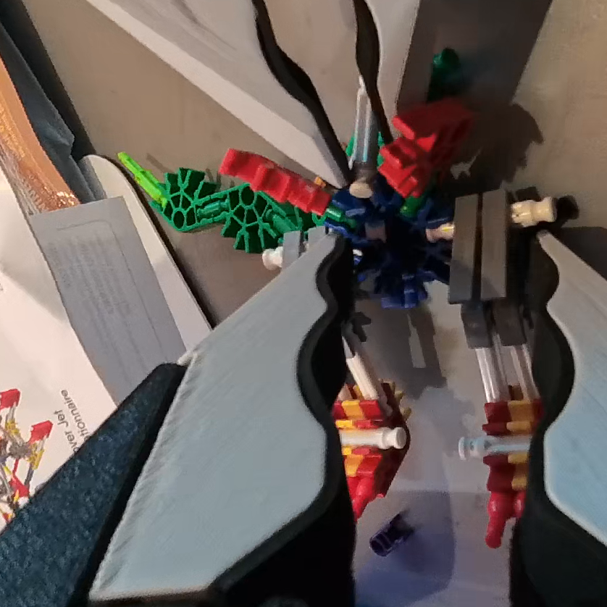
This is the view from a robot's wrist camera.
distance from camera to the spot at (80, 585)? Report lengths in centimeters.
7.0 centimeters
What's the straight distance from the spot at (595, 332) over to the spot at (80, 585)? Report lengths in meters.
0.078 meters
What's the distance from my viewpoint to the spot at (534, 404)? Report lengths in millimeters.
135 millimeters
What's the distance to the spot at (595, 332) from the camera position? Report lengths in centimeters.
8.9 centimeters
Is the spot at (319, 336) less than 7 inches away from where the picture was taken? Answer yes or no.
yes
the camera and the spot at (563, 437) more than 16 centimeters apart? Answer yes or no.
no
